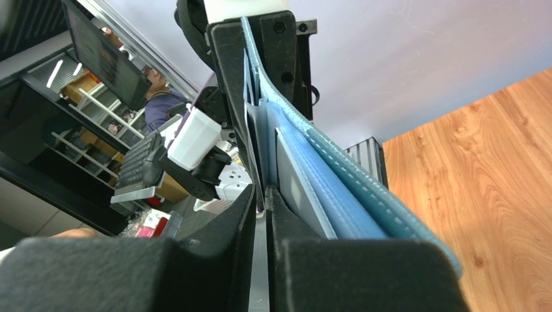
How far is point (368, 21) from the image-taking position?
56.5cm

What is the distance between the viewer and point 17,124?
3.665 m

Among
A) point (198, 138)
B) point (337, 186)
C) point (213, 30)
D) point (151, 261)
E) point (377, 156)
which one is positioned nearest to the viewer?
point (151, 261)

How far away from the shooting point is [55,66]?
12.929ft

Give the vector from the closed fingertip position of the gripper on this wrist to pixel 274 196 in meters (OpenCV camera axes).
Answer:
(0.006, -0.001, -0.027)

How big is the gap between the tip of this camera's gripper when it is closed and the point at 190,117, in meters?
0.271

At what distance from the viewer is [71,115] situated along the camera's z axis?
13.095 ft

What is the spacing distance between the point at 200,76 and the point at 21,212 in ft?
12.850

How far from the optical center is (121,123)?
13.380 feet

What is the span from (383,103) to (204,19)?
53.5cm

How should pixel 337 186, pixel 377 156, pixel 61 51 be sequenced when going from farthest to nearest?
1. pixel 61 51
2. pixel 377 156
3. pixel 337 186

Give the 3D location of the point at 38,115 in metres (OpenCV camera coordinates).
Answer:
(-3.278, -0.545, 3.870)

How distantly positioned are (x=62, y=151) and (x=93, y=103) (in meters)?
0.857

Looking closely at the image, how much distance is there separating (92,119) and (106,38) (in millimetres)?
4226

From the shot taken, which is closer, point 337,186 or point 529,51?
point 337,186

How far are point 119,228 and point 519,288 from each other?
4.481m

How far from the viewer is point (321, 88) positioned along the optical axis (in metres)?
0.685

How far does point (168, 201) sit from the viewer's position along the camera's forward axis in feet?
14.432

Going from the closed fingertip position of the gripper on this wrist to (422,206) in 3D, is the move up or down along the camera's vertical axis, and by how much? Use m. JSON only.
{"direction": "down", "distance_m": 0.077}

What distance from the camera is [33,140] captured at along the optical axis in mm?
3759

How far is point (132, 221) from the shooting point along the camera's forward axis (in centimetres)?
381.9

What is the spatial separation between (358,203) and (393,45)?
1.992 feet

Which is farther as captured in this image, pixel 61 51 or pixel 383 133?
pixel 61 51

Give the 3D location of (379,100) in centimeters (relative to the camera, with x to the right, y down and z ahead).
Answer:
(25.8, -13.1, 67.6)

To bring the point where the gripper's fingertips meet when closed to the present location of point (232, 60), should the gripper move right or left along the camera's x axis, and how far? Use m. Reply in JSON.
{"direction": "left", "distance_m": 0.021}

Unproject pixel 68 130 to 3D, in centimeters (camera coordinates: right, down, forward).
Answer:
(-301.0, -35.3, 406.4)

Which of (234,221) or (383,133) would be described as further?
(383,133)
